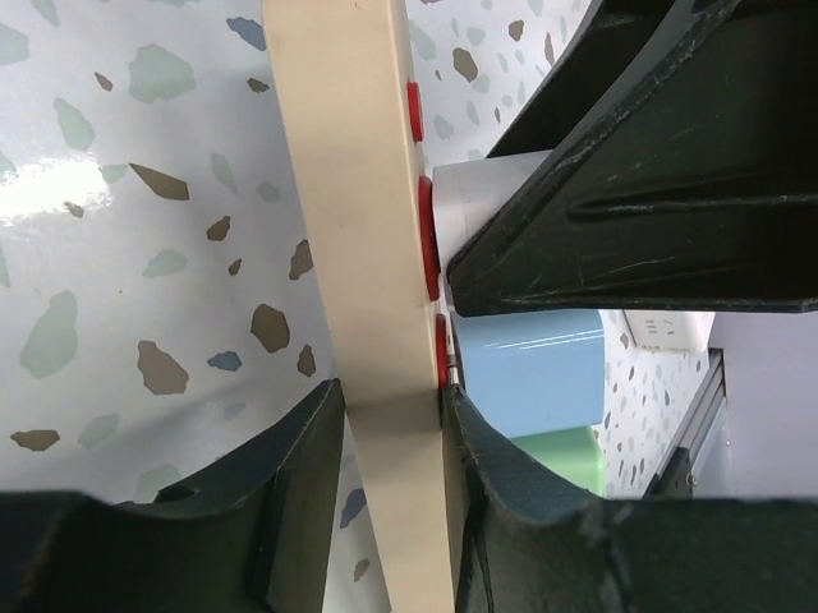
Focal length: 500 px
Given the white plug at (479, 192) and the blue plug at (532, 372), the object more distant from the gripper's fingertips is the white plug.
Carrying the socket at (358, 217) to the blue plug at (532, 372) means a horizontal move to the right in the frame.
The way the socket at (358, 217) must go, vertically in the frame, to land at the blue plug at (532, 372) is down.
